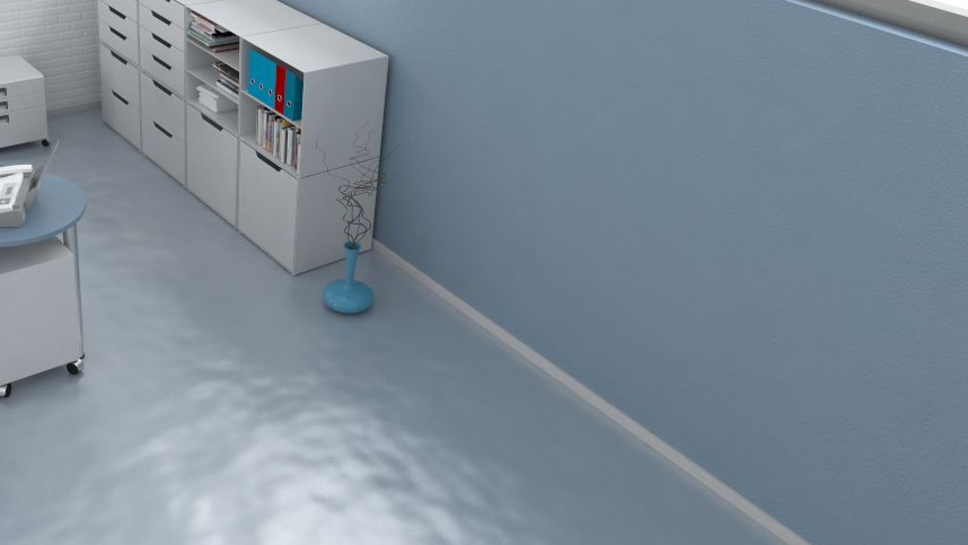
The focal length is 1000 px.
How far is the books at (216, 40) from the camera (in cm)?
559.0
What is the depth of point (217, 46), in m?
5.59
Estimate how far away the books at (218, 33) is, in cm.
557.1
